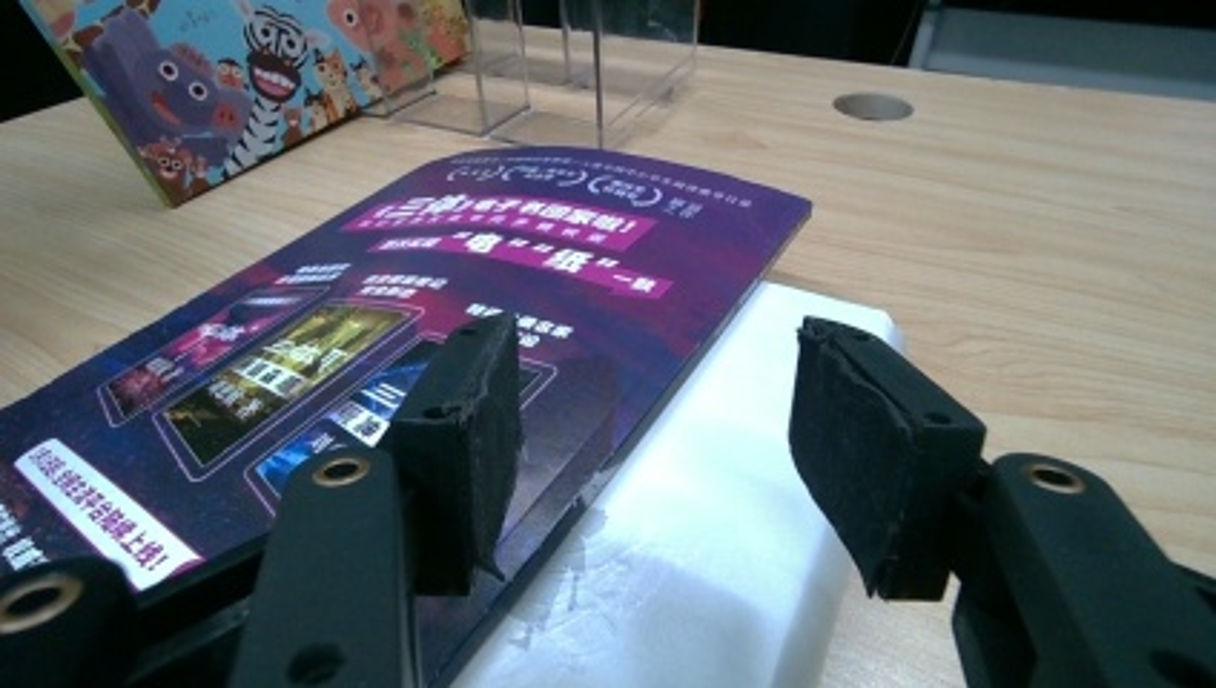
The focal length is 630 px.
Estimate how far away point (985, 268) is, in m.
0.265
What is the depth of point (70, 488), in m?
0.149
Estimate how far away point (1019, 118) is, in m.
0.384
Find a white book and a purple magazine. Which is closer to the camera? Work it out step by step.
White book: at (715, 503), depth ≈ 13.7 cm
Purple magazine: at (431, 302), depth ≈ 18.3 cm
Comparison: 13.7 < 18.3
Closer: white book
